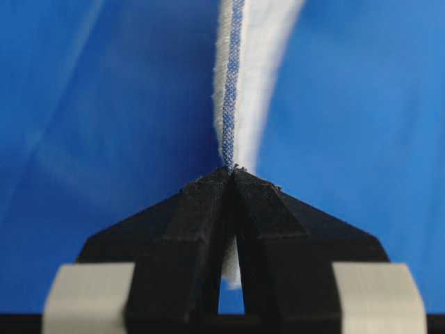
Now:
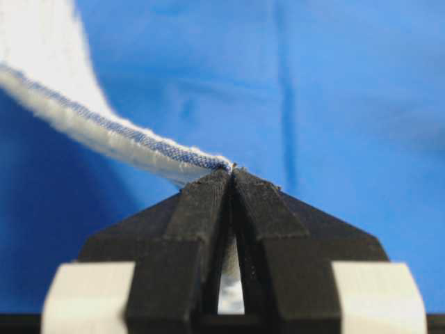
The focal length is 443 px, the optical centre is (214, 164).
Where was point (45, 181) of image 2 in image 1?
[196, 40]
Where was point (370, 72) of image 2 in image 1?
out of view
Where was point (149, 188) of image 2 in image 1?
[299, 71]
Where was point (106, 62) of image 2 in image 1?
out of view
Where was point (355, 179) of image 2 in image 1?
out of view
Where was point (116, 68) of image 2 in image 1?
out of view
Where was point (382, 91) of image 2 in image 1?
out of view
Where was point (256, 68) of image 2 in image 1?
out of view
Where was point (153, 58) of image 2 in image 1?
out of view
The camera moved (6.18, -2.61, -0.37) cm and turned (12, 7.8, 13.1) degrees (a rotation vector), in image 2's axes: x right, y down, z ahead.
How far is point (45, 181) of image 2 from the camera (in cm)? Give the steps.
Same point in image 1: (196, 40)
Lens distortion: small
Without the rotation = (196, 40) rotated by (-12, -7.8, -13.1) degrees = (120, 148)
Parallax in x = 120 − 45 = 75 px
Pixels from centre = 120 − 214 = -94 px
Depth = (focal length × move right − pixels from centre × move ahead) / parallax = (443 × 6.18 − (-94) × (-0.37)) / 75 = (2737.74 − 34.78) / 75 = 2702.96 / 75 = 36.0 cm
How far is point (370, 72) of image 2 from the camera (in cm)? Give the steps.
Same point in image 1: out of view, so can't triangulate
Depth by eye ≈ 46.4 cm
